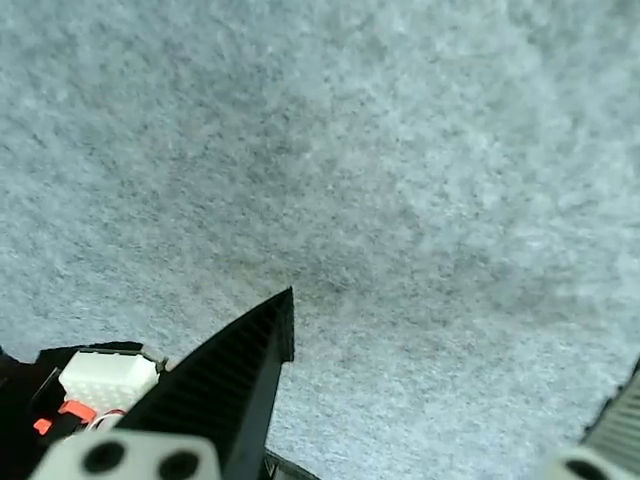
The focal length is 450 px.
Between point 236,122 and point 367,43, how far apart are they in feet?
0.124

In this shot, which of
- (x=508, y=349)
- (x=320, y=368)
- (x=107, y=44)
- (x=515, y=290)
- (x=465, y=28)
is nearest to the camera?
(x=465, y=28)

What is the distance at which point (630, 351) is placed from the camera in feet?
0.441

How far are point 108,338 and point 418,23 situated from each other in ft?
0.680

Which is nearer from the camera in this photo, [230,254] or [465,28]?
[465,28]

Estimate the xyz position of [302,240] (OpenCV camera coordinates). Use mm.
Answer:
(-5, 0, 135)

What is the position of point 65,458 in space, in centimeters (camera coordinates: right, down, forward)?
(-3.8, 3.3, 6.8)

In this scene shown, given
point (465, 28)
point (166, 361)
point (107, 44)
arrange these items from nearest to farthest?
point (465, 28) → point (107, 44) → point (166, 361)

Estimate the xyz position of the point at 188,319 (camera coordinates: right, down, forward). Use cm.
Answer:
(-5.6, 3.3, 19.1)

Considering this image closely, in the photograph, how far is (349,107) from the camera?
0.099 m

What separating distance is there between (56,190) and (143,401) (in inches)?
3.71

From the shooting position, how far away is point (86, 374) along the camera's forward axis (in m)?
0.237

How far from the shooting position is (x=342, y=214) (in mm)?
123

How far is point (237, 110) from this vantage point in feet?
0.351

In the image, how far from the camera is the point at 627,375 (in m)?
0.143

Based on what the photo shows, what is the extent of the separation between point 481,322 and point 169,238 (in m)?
0.105

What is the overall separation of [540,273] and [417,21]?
7.4 cm

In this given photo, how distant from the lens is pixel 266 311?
123 mm

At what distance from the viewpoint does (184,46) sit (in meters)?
0.098

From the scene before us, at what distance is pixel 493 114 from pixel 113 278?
153 millimetres

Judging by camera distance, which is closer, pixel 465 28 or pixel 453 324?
pixel 465 28

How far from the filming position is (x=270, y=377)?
11.0cm

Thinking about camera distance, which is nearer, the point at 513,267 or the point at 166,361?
the point at 513,267
